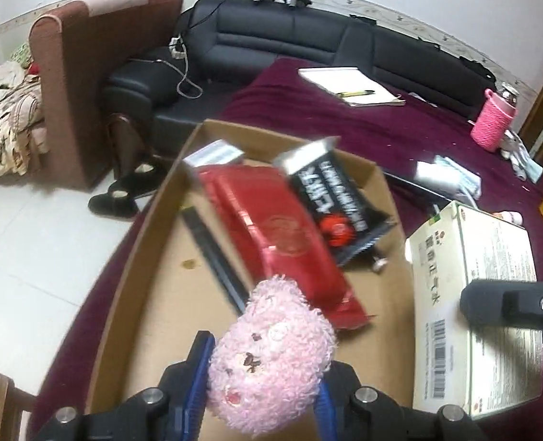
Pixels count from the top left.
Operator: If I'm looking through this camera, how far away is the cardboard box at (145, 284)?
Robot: About 7.7 in.
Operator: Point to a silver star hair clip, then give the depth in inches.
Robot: I can't tell, because I don't see any silver star hair clip.
